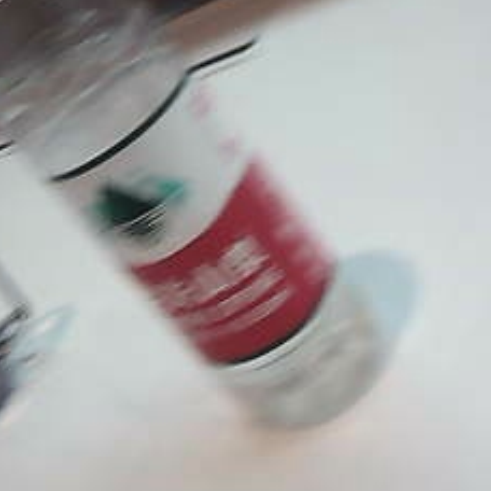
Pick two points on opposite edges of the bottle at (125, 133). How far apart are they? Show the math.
True span ≈ 5.4 cm
Edges: (60, 191), (190, 78)
Span in the image = sqrt((190 - 60)^2 + (191 - 78)^2) = 172 px
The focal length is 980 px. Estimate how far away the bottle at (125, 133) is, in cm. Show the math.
Depth = focal length * true span / span in the image = 980 * 5.4 / 172 = 30.8 cm
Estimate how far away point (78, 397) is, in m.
0.462
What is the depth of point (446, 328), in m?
0.342
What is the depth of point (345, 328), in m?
0.336
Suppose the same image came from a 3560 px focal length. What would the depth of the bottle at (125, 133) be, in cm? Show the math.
Depth = focal length * true span / span in the image = 3560 * 5.4 / 172 = 111.8 cm
